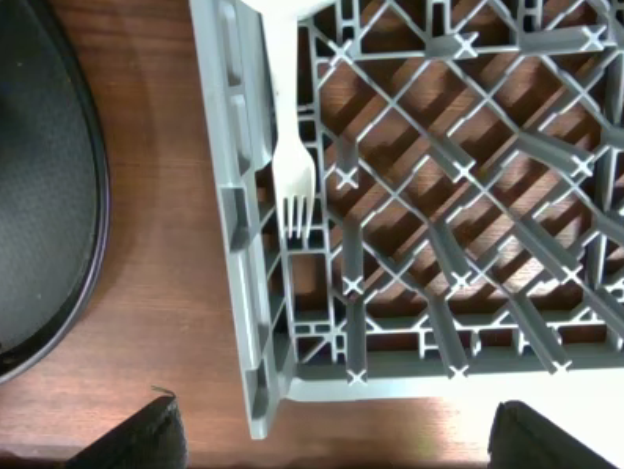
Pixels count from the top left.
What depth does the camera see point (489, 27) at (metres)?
0.283 m
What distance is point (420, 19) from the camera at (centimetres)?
28.3 cm
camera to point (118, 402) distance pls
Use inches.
15.6 in
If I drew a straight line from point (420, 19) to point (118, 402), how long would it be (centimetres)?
34.4 cm
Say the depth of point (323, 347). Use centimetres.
35.2 cm
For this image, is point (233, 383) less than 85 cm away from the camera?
yes
